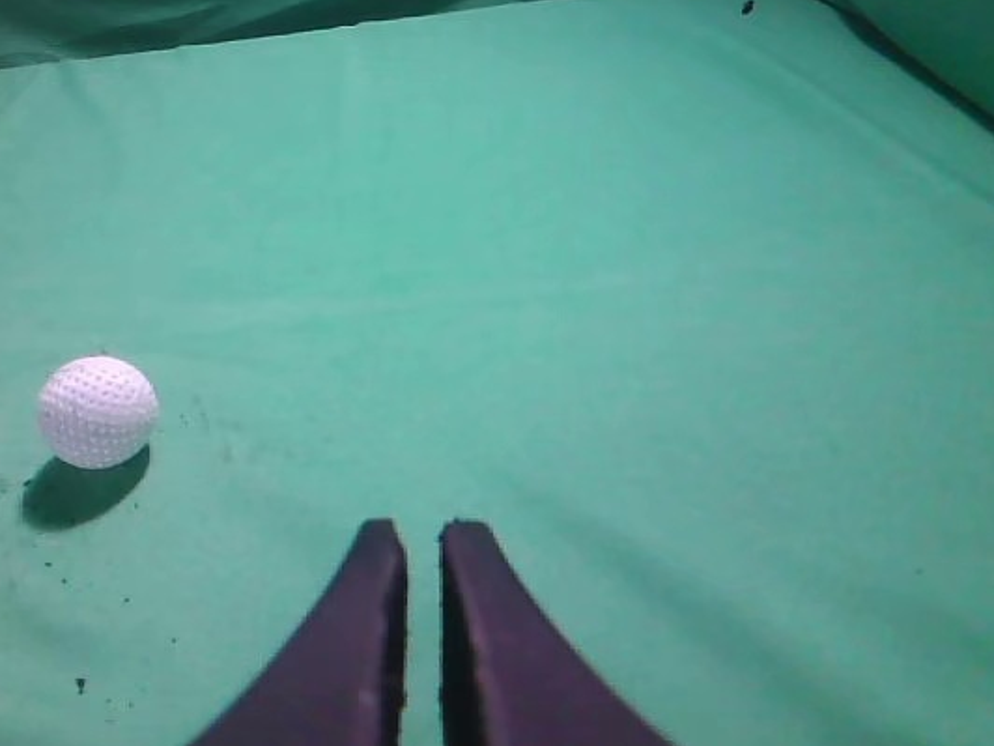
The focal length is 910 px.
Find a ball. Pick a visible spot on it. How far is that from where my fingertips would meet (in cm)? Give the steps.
Where the fingertips would meet: pixel (413, 511), depth ≈ 12.1 cm
Ball: pixel (101, 408), depth ≈ 29.3 cm
Ahead = object depth - fingertip depth = 29.3 - 12.1 = 17.2 cm
Right of the fingertips ≈ -10.1 cm
Down from the fingertips ≈ 0.3 cm
Straight-line distance = sqrt(ahead^2 + right^2 + down^2) = sqrt(17.2^2 + (-10.1)^2 + 0.3^2) = 19.9 cm
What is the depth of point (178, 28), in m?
0.601
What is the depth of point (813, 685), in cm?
22.0
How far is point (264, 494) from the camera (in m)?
0.293
